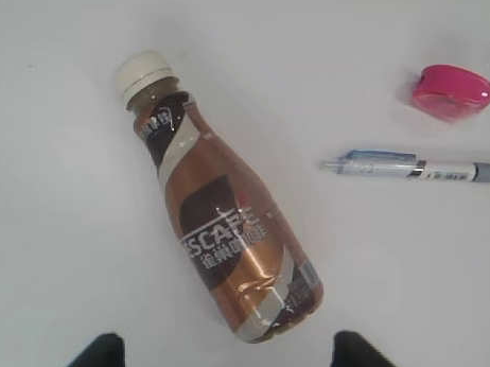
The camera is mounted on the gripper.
**Question:** What would you say the width of the pink sharpener is?
Options: 1.5 in | 0.8 in | 0.2 in | 0.4 in
**Answer:** 1.5 in

**Question:** How far do you reckon the pen @ column 360, row 162 is from the pink sharpener @ column 452, row 93?
Options: 24.1 in | 5.2 in | 11.2 in | 2.4 in
**Answer:** 2.4 in

